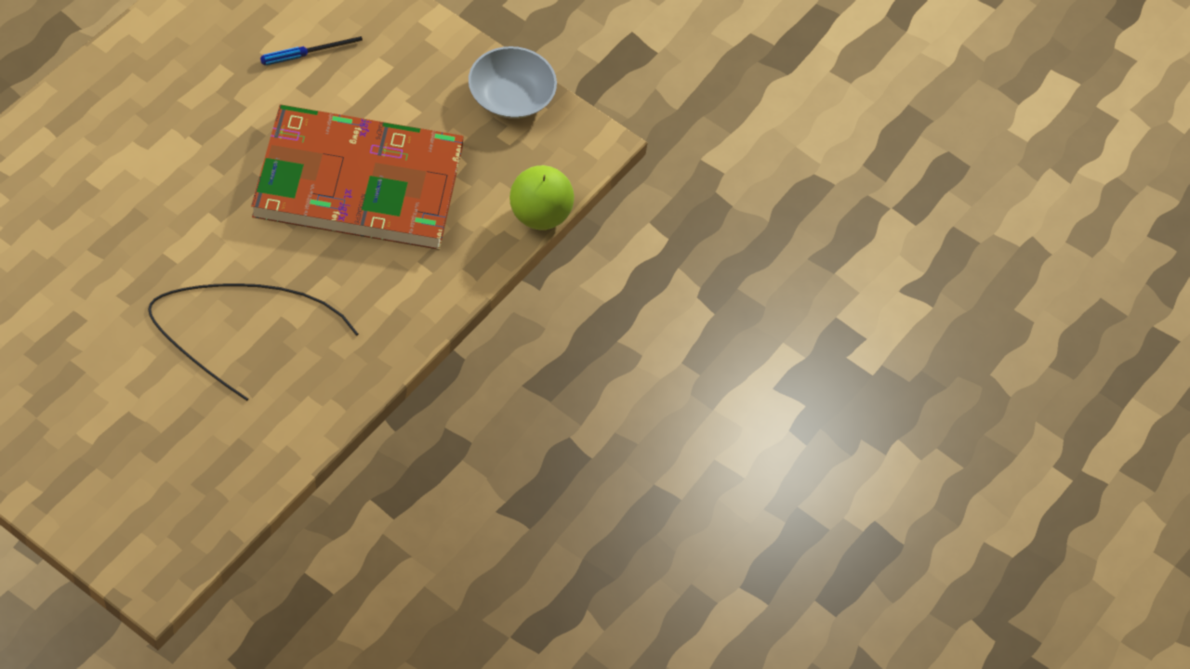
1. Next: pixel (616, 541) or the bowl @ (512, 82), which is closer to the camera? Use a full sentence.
Of pixel (616, 541) and the bowl @ (512, 82), the shallower in depth is the bowl @ (512, 82).
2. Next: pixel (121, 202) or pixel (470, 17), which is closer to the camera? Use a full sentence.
Of pixel (121, 202) and pixel (470, 17), the shallower in depth is pixel (121, 202).
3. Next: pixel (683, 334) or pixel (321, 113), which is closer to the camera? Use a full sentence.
Of pixel (683, 334) and pixel (321, 113), the shallower in depth is pixel (321, 113).
